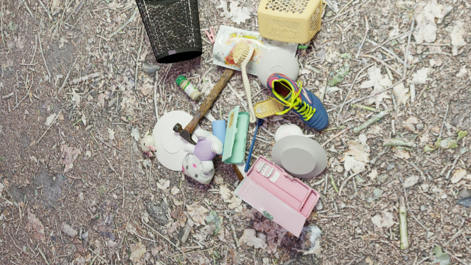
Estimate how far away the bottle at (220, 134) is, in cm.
118.7
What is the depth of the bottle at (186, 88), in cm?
123.8
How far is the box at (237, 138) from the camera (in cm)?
111.4
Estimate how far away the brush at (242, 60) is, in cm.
110.1
